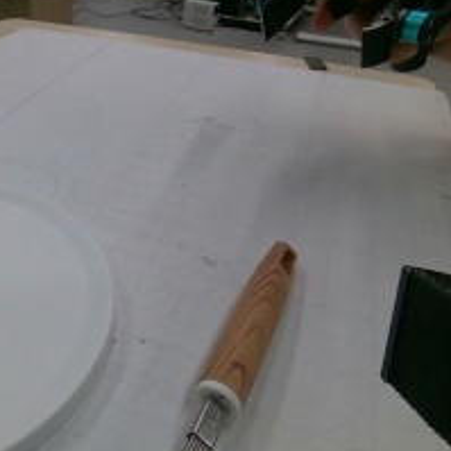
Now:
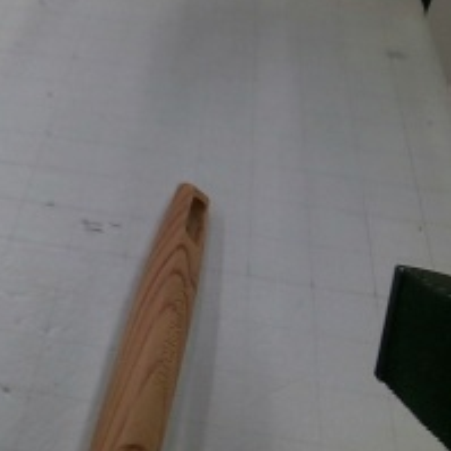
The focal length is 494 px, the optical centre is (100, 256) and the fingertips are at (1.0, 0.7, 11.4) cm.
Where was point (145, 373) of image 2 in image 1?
[249, 329]
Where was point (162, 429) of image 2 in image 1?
[257, 364]
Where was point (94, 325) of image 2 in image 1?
[207, 316]
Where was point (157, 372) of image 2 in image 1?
[257, 331]
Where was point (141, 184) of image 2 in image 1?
[247, 243]
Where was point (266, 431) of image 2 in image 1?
[332, 399]
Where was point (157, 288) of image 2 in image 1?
[258, 290]
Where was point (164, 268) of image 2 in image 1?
[263, 280]
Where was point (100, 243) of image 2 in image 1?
[215, 272]
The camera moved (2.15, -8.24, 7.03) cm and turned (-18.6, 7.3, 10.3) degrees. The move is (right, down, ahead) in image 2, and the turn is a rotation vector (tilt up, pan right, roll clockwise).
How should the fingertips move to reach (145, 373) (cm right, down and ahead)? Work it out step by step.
Match in image 1: (249, 329)
Lens distortion: small
Corrected for the turn = (249, 329) rotated by (18.6, -7.3, -10.3) degrees = (180, 146)
Parallax in y = 146 - 373 = -227 px
Pixels from centre = 146 - 256 = -110 px
Depth = (focal length × move down - pixels from centre × move ahead) / parallax = (494 × (-8.24) - (-110) × 7.03) / (-227) = (-4070.56 - (-773.3)) / (-227) = -3297.26 / (-227) = 14.5 cm
Right of the camera = (x - centre x) × depth / focal length = (145 - 100) × 14.5 / 494 = 1.3 cm
Down from the camera = (y - centre y) × depth / focal length = (373 - 256) × 14.5 / 494 = 3.4 cm
From the fingertips = (right, down, depth) - fingertips = (1.3, 3.4, 14.5) - (1.0, 0.7, 11.4) = (0.3, 2.7, 3.1) cm
If I closed now, would that point be between the fingertips? no
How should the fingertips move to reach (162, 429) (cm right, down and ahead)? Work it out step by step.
Match in image 1: (257, 364)
Lens distortion: small
Corrected for the turn = (257, 364) rotated by (18.6, -7.3, -10.3) degrees = (191, 178)
Parallax in y = 178 - 429 = -251 px
Pixels from centre = 178 - 256 = -78 px
Depth = (focal length × move down - pixels from centre × move ahead) / parallax = (494 × (-8.24) - (-78) × 7.03) / (-251) = (-4070.56 - (-548.34)) / (-251) = -3522.22 / (-251) = 14.0 cm
Right of the camera = (x - centre x) × depth / focal length = (162 - 100) × 14.0 / 494 = 1.8 cm
Down from the camera = (y - centre y) × depth / focal length = (429 - 256) × 14.0 / 494 = 4.9 cm
From the fingertips = (right, down, depth) - fingertips = (1.8, 4.9, 14.0) - (1.0, 0.7, 11.4) = (0.8, 4.2, 2.6) cm
If I closed now, would that point be between the fingertips? no
